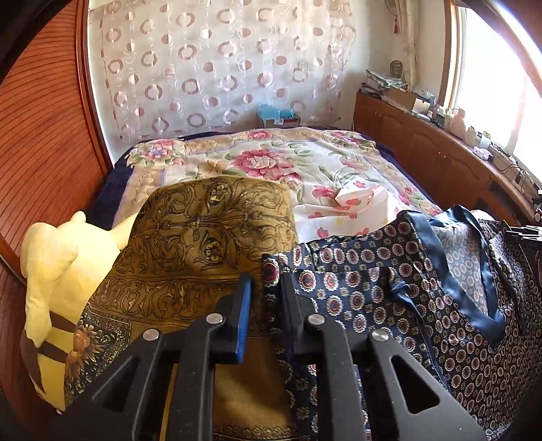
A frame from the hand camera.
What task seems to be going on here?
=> The gripper seems to be handling or tidying clothing by the bed.
How far apart are the gold patterned cushion at pixel 203,231 and the navy garment at pixel 372,288 in real space, point to point?
=> Approximately 14 centimetres.
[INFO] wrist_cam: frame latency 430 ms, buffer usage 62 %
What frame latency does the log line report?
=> The log line reports a frame latency of 430 ms.
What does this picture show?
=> A bedroom with a floral-covered bed, a dark patterned garment and a large gold patterned item in front of a black gripper, with a cluttered wooden cabinet behind.
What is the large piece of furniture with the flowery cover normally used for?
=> Sleeping or resting
